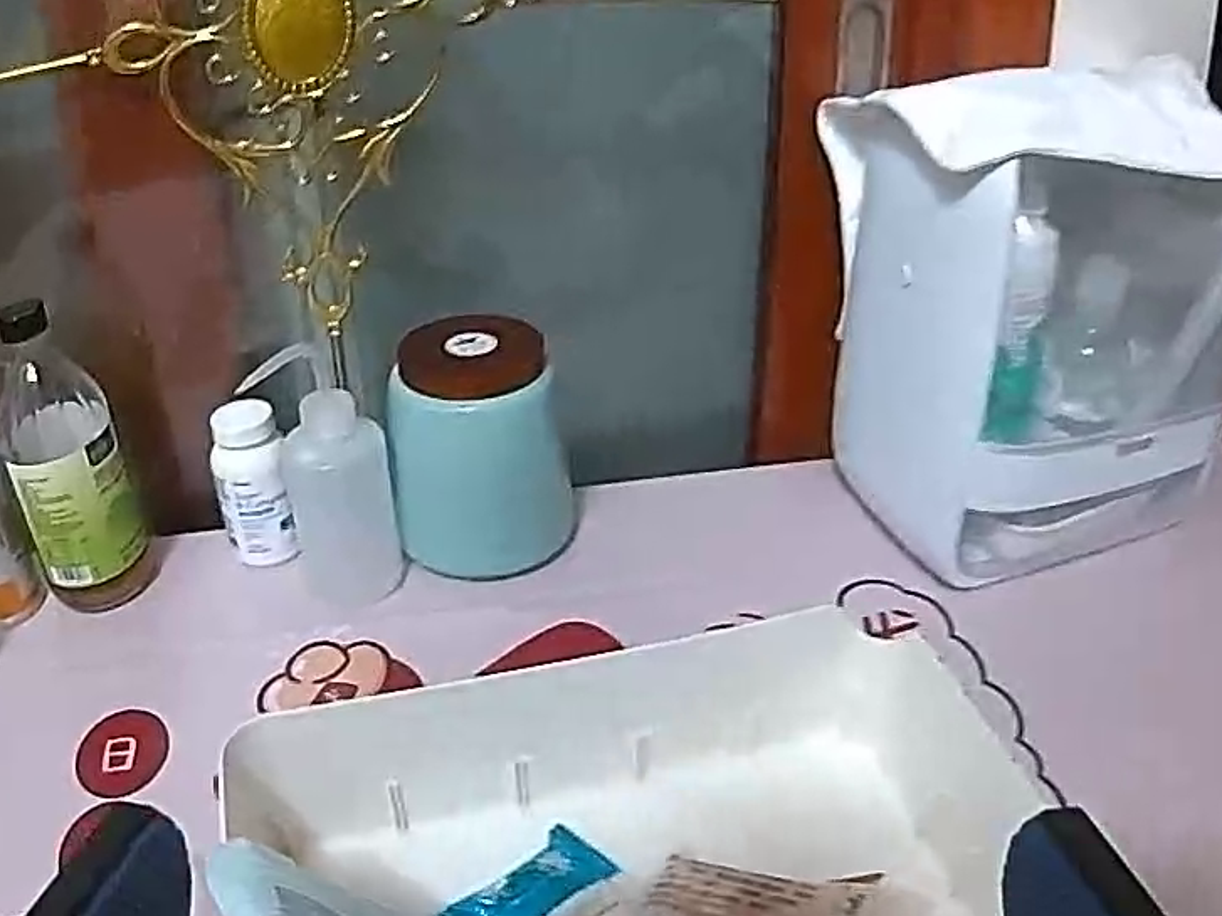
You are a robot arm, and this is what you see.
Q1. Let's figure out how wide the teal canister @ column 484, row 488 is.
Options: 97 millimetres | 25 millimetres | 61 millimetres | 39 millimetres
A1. 97 millimetres

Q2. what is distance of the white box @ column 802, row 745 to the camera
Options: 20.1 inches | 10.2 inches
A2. 20.1 inches

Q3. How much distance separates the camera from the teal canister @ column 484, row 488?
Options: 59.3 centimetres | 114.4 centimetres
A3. 59.3 centimetres

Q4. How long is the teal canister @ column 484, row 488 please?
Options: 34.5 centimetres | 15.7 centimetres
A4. 15.7 centimetres

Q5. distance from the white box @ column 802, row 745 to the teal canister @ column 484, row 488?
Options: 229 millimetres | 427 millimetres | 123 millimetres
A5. 229 millimetres

